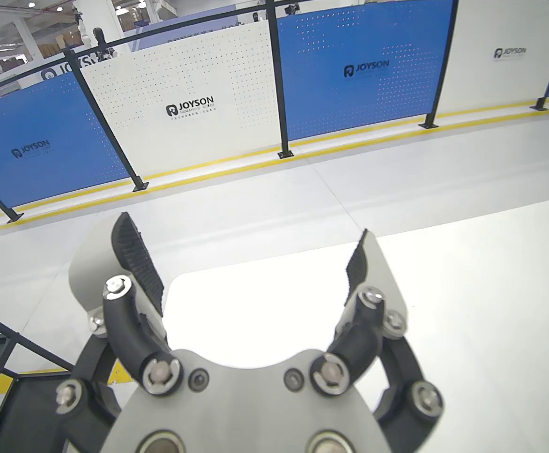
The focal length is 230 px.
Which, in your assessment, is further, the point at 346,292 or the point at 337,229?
the point at 337,229

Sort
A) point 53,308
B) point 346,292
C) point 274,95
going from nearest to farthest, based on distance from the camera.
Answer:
point 346,292, point 53,308, point 274,95

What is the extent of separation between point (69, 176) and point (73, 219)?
0.423m

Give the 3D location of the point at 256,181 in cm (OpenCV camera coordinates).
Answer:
(-15.1, -37.4, 185.4)

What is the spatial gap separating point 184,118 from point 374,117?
171.4 centimetres

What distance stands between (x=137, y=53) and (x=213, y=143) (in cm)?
84.1

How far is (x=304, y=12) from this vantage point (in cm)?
150.7

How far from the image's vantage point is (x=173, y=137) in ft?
6.107

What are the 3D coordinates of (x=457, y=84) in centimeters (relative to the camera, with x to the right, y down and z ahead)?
(172.0, -132.6, 207.2)

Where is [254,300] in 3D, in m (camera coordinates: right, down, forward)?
(-0.036, 0.134, 0.407)

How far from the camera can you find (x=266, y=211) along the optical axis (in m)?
1.578

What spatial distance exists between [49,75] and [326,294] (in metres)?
2.429

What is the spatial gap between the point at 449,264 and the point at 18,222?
334.9 cm

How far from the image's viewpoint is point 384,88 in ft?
6.401

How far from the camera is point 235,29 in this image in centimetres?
146.7

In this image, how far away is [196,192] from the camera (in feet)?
6.115

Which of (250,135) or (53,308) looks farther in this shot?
(250,135)

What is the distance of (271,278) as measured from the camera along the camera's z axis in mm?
437

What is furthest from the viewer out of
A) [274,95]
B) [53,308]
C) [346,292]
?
[274,95]

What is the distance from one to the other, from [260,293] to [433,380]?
0.273 metres

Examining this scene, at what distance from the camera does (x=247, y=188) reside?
1802mm

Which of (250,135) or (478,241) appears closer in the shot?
(478,241)

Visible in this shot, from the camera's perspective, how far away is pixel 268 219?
1.519 metres
